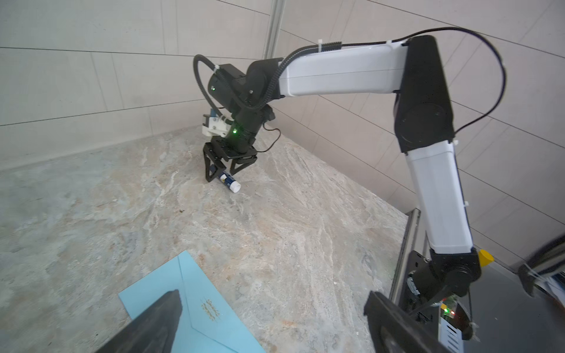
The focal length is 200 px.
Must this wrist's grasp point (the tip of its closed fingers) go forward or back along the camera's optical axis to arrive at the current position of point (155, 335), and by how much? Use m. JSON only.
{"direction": "back", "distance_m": 0.017}

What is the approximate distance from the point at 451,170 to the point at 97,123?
745 mm

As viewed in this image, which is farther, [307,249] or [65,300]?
[307,249]

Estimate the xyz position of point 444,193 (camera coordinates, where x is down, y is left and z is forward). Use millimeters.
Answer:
(8, -273, 312)

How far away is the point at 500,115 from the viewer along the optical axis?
486mm

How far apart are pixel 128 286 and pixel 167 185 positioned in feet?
0.728

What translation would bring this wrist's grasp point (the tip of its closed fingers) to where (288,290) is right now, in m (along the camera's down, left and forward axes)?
(0.129, -0.030, 0.275)

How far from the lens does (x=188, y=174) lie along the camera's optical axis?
514 millimetres

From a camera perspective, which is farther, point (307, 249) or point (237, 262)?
point (307, 249)

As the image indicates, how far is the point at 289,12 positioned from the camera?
692mm

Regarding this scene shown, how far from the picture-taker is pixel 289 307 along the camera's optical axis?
35.0 centimetres

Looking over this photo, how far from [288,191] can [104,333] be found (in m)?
0.445

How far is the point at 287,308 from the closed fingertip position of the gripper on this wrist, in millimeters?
294

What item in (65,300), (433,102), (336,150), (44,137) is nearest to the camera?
(433,102)

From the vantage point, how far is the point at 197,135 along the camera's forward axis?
654 mm

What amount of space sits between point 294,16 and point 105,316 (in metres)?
0.891

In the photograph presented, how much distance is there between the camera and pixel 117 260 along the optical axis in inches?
13.03

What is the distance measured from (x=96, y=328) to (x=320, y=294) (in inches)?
13.78

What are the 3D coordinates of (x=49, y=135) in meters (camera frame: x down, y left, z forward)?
(-0.111, 0.495, 0.436)

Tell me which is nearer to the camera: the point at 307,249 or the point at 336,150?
the point at 307,249

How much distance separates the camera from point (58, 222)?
34.9cm

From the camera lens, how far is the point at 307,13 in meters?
0.660

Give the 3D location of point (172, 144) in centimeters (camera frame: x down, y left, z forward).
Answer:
(-12.0, 29.9, 58.5)

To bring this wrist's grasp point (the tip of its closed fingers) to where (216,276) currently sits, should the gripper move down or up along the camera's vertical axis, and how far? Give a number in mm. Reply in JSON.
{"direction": "down", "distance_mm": 97}

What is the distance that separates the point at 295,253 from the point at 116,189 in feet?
1.340

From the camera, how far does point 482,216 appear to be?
57.7 cm

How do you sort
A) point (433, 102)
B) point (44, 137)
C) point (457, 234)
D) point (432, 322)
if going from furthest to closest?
point (44, 137) > point (432, 322) > point (457, 234) > point (433, 102)
